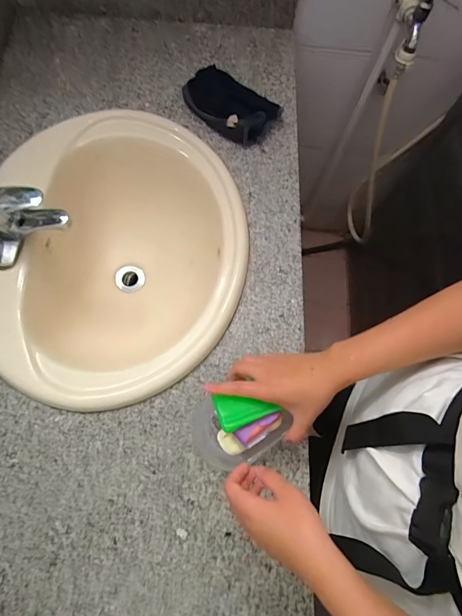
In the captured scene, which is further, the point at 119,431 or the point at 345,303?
the point at 345,303

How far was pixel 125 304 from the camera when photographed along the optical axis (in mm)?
715

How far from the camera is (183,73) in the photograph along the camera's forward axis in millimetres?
747

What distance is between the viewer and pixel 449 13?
752 millimetres

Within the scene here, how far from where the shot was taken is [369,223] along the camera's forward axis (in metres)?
1.221

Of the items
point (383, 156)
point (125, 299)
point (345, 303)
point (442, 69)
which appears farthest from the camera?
point (345, 303)

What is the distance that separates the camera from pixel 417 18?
70.2cm

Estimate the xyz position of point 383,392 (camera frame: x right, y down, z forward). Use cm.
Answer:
(18.9, 10.6, 44.7)

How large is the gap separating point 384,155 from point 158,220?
2.656 feet

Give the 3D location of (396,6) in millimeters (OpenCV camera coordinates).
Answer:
(337, -611, 752)

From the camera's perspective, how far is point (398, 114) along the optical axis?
103.0cm

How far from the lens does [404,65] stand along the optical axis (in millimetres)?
729

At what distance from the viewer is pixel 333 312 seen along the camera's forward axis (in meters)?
1.393

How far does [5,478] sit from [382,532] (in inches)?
18.88

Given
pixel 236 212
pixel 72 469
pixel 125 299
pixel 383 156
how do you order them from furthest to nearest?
pixel 383 156
pixel 125 299
pixel 236 212
pixel 72 469

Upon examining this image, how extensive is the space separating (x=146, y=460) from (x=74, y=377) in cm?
16.3

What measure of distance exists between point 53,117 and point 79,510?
26.98 inches

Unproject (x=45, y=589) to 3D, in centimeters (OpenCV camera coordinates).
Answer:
(-23.6, 35.8, 44.8)

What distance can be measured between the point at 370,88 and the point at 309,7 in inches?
10.34

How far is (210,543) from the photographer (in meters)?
0.474

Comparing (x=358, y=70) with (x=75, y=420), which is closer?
(x=75, y=420)

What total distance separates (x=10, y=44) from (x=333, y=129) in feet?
2.652

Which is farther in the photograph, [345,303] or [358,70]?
[345,303]
